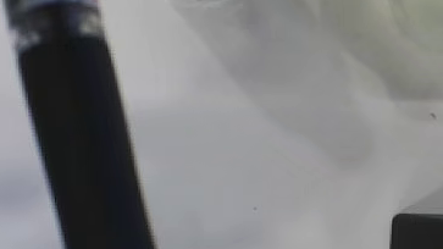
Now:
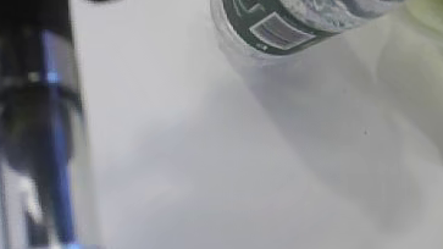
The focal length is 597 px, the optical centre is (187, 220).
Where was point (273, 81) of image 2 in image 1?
[217, 22]
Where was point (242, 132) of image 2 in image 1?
[189, 75]
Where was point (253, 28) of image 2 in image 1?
out of view
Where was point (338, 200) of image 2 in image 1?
[289, 139]
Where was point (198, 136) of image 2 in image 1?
[145, 80]
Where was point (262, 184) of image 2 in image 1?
[213, 126]
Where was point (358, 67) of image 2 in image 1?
[300, 5]
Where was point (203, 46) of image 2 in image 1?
out of view
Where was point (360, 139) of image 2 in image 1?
[307, 77]
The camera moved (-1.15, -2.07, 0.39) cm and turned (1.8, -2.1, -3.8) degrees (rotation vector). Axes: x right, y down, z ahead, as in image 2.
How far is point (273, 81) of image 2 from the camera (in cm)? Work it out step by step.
Same point in image 1: (217, 22)
Lens distortion: small
Corrected for the turn = (217, 22) rotated by (-1.8, 2.1, 3.8) degrees = (251, 45)
Parallax in y = 45 − 81 = -36 px
Pixels from centre = 45 − 220 = -175 px
Depth = (focal length × move down − pixels from centre × move ahead) ÷ parallax = (597 × (-2.07) − (-175) × 0.39) ÷ (-36) = (-1235.79 − (-68.25)) ÷ (-36) = -1167.54 ÷ (-36) = 32.4 cm
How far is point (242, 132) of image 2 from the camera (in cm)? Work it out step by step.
Same point in image 1: (189, 75)
Lens distortion: small
Corrected for the turn = (189, 75) rotated by (-1.8, 2.1, 3.8) degrees = (220, 96)
Parallax in y = 96 − 132 = -36 px
Pixels from centre = 96 − 220 = -124 px
Depth = (focal length × move down − pixels from centre × move ahead) ÷ parallax = (597 × (-2.07) − (-124) × 0.39) ÷ (-36) = (-1235.79 − (-48.36)) ÷ (-36) = -1187.43 ÷ (-36) = 33.0 cm
